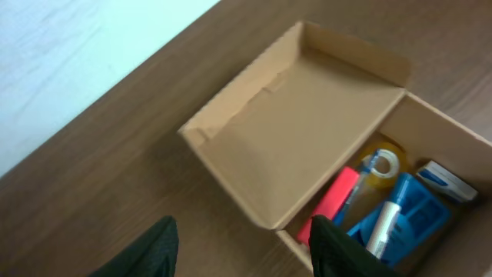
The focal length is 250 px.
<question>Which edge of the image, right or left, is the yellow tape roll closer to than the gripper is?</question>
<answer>Right</answer>
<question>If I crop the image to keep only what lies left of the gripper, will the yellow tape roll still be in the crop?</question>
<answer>No</answer>
